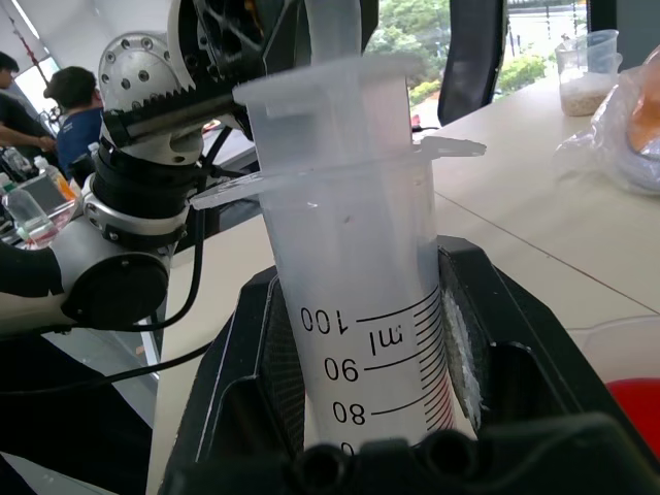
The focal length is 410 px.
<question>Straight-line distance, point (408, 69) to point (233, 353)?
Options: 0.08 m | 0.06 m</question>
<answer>0.06 m</answer>
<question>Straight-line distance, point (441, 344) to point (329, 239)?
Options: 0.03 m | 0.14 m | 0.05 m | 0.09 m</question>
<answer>0.03 m</answer>
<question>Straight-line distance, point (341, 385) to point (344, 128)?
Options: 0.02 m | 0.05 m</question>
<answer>0.05 m</answer>
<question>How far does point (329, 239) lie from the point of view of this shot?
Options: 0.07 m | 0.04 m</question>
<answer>0.07 m</answer>
